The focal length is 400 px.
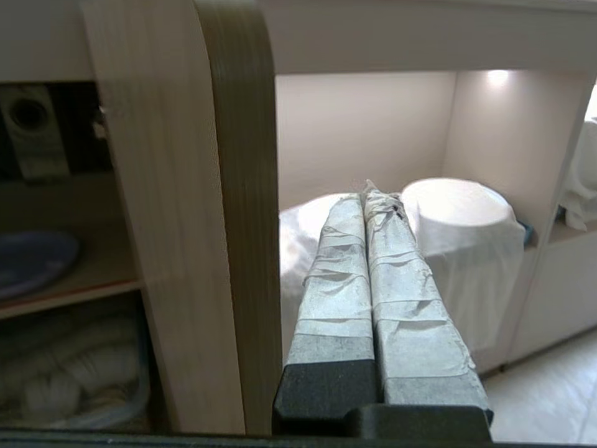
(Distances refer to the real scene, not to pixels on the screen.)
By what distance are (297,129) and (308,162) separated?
85mm

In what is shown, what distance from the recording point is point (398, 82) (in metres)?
0.949

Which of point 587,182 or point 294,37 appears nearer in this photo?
point 294,37

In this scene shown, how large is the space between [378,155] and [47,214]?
0.739 meters

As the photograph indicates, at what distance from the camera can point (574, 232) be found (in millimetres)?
957

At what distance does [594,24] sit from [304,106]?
56.2 cm

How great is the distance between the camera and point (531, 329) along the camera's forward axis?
1.038 metres

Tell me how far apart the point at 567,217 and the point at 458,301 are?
1.367 ft

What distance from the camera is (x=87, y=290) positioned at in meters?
0.635

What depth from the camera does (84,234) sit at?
792 mm

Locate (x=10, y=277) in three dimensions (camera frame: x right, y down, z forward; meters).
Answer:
(-0.454, 0.085, 0.665)

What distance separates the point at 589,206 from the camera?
0.998 metres

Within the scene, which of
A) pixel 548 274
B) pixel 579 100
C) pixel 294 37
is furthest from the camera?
pixel 548 274

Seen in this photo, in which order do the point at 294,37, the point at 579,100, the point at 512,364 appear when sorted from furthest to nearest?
1. the point at 512,364
2. the point at 579,100
3. the point at 294,37

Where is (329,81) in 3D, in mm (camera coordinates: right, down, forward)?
(72, -317, 888)

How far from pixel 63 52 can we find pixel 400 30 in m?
0.393

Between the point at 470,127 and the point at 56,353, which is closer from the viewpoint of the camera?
the point at 56,353

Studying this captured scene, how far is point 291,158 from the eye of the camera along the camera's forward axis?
0.930 meters

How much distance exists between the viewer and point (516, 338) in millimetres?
1026

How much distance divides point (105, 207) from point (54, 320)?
268mm

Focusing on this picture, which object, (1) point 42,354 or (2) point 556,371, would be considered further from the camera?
(2) point 556,371

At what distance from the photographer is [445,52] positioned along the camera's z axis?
1.843ft

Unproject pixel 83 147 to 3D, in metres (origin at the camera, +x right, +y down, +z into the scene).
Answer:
(-0.406, -0.146, 0.791)
